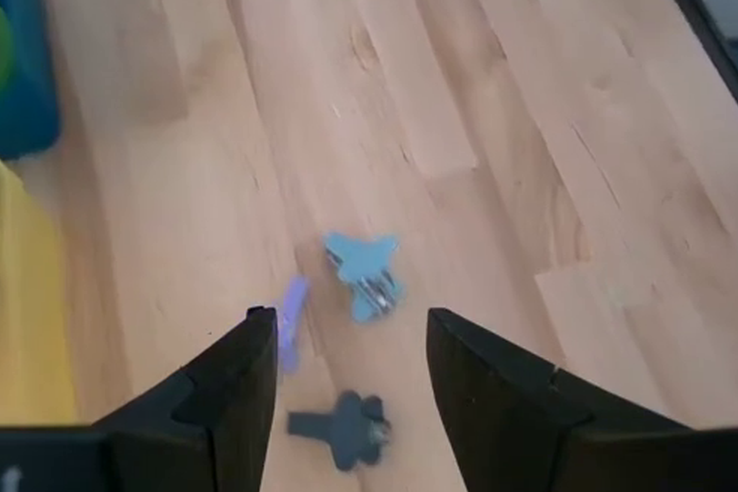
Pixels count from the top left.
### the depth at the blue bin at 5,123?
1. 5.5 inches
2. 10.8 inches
2

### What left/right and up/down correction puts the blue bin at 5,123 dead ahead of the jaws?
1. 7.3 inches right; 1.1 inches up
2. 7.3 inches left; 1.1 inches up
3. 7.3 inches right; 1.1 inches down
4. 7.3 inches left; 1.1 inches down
2

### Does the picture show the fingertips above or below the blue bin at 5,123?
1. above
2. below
2

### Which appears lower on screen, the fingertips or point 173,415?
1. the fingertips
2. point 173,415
2

